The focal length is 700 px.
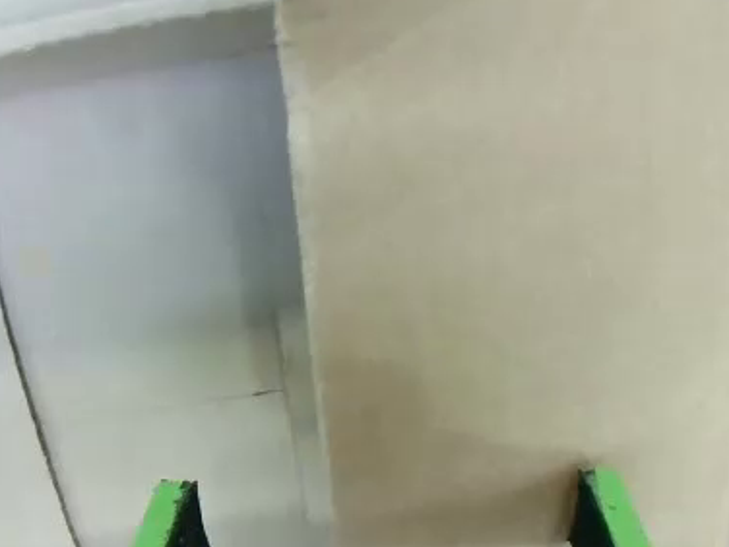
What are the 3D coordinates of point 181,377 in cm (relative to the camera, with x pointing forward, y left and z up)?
(25.5, 6.9, -3.9)

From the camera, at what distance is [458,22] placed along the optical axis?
0.345ft

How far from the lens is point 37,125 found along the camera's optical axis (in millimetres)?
224

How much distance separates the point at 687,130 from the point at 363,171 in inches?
3.04

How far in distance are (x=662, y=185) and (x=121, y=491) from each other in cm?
23.0

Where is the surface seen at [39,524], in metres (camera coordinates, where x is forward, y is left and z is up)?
(0.259, 0.136, -0.104)

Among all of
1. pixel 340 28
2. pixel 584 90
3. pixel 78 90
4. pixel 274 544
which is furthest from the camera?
pixel 274 544

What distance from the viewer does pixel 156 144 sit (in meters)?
0.233

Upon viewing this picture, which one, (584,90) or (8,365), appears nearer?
(584,90)

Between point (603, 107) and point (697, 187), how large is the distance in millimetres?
34

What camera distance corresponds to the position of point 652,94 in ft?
0.422

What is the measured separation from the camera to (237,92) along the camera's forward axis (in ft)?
0.765

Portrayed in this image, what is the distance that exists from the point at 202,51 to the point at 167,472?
0.160m

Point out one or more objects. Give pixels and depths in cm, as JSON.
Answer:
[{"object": "box floor", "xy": [128, 317], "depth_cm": 24.6}]

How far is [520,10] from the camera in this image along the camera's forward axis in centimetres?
11.0

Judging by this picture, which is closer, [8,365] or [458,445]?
[458,445]

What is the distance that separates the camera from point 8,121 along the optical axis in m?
0.222

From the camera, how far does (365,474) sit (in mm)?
115
